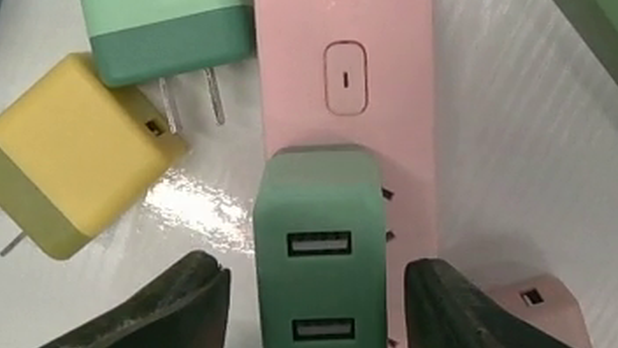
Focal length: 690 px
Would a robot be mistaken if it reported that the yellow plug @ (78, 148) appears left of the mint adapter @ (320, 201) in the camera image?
no
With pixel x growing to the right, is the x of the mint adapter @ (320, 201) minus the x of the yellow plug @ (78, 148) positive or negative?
positive
